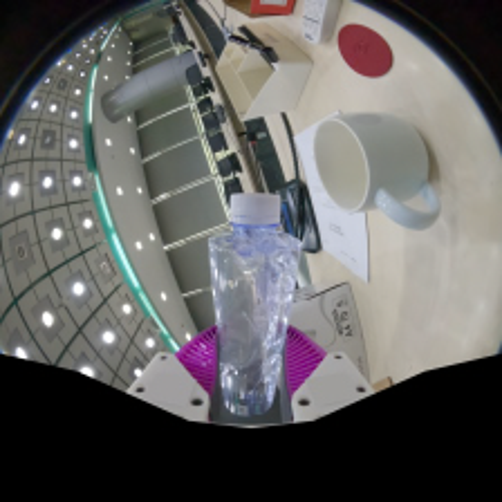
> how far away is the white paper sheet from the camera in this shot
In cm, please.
Approx. 35.7 cm
